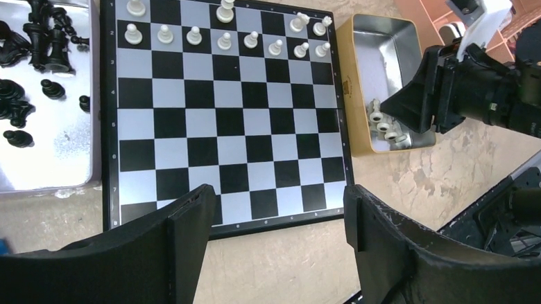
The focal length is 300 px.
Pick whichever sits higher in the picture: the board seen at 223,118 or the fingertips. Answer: the board seen at 223,118
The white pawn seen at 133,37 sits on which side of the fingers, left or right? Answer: left
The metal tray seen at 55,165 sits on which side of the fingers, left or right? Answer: left
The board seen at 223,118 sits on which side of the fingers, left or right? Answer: left
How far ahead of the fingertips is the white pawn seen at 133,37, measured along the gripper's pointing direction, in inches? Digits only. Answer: 8.1
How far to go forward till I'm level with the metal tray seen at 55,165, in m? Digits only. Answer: 0.089
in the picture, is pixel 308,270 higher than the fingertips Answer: no
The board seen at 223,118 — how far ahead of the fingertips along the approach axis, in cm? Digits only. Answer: 16.2
